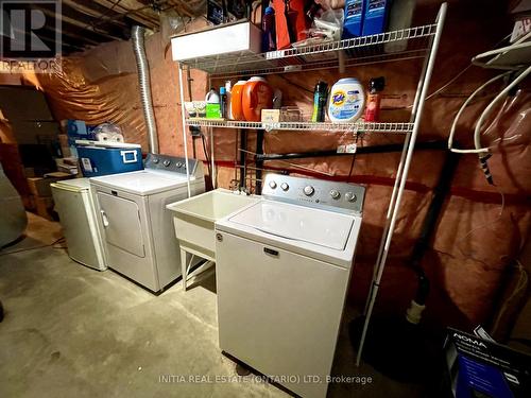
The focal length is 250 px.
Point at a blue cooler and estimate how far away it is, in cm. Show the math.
Pixel: (108, 157)
Edges: (79, 157), (141, 158)
Size in pixels = √((141 − 79)² + (158 − 157)²) = 62 px
Physical size ≈ 53.1 cm
Depth = focal length × physical size / size in pixels = 250 × 53.1 / 62 = 214.1 cm
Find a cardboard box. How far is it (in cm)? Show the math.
Pixel: (218, 41)
Edges: (171, 48), (260, 35)
Size in pixels = √((260 − 171)² + (48 − 35)²) = 90 px
Physical size ≈ 48.1 cm
Depth = focal length × physical size / size in pixels = 250 × 48.1 / 90 = 133.6 cm
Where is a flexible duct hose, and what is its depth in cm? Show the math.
Pixel: (144, 86)
Edges: (136, 26), (155, 153)
Size in pixels = √((155 − 136)² + (153 − 26)²) = 128 px
Physical size ≈ 110.3 cm
Depth = focal length × physical size / size in pixels = 250 × 110.3 / 128 = 215.4 cm
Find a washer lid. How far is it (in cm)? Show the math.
Pixel: (297, 223)
Edges: (230, 217), (349, 232)
Size in pixels = √((349 − 230)² + (232 − 217)²) = 120 px
Physical size ≈ 60.3 cm
Depth = focal length × physical size / size in pixels = 250 × 60.3 / 120 = 125.6 cm
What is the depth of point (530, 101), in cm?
114.4
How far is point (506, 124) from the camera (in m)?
1.20
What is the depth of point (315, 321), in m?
1.08
